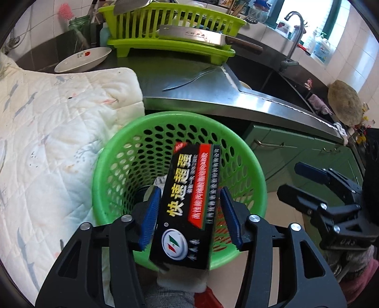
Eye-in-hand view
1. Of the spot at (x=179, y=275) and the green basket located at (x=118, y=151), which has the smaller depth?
the spot at (x=179, y=275)
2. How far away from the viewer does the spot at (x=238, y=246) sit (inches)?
2.5 in
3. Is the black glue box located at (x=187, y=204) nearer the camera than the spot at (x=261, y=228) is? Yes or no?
no
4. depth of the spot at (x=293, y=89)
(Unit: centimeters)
51.3 cm
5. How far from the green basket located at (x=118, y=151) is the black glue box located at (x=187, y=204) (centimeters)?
17.2 cm
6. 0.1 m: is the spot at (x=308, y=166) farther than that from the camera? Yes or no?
yes
